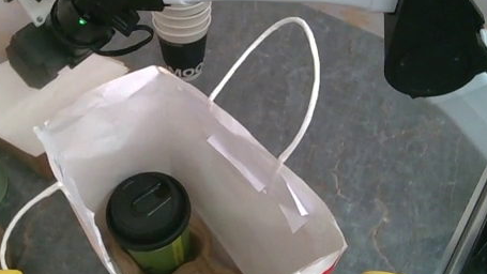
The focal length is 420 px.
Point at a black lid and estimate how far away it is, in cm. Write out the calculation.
Pixel: (150, 207)
Edges: (107, 211), (189, 211)
Size in pixels = 189 - 107 = 82 px
Actual size ~ 8.4 cm
Depth = focal length * actual size / size in pixels = 420 * 8.4 / 82 = 43.0 cm
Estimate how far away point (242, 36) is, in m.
0.773
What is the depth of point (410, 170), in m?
0.591
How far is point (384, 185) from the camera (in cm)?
57.9
